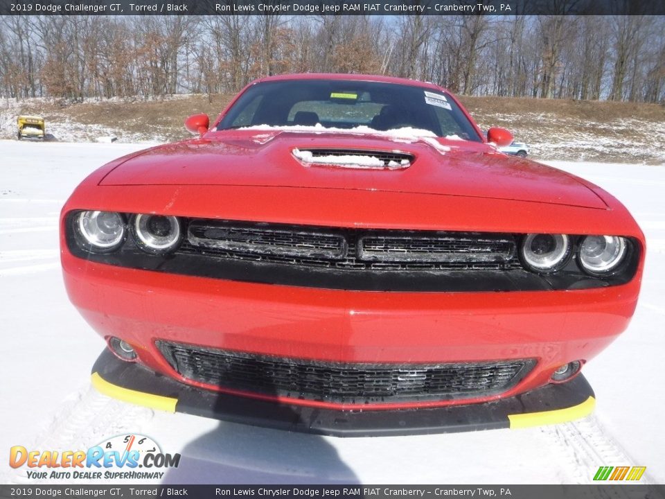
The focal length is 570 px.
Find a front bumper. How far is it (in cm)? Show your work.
Position in the image: (349, 322)
Opposite edges: (79, 310), (615, 335)
Size in the image = sqrt((615 - 79)**2 + (335 - 310)**2) = 537 px
Physical size ~ 162.4 cm
Depth = focal length * physical size / size in the image = 570 * 162.4 / 537 = 172.4 cm
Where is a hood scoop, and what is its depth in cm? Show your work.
Position in the image: (355, 158)
Opposite edges: (293, 154), (412, 161)
Size in the image = sqrt((412 - 293)**2 + (161 - 154)**2) = 119 px
Physical size ~ 42.1 cm
Depth = focal length * physical size / size in the image = 570 * 42.1 / 119 = 201.7 cm
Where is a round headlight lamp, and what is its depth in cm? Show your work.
Position in the image: (545, 251)
Opposite edges: (521, 254), (569, 249)
Size in the image = sqrt((569 - 521)**2 + (254 - 249)**2) = 48 px
Physical size ~ 16.0 cm
Depth = focal length * physical size / size in the image = 570 * 16.0 / 48 = 190.0 cm
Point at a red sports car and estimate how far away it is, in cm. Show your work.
Position in the image: (348, 265)
Opposite edges: (65, 249), (639, 282)
Size in the image = sqrt((639 - 65)**2 + (282 - 249)**2) = 575 px
Physical size ~ 184.5 cm
Depth = focal length * physical size / size in the image = 570 * 184.5 / 575 = 182.9 cm
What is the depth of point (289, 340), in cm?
170.9
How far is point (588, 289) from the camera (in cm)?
180.5
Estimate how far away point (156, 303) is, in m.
1.74
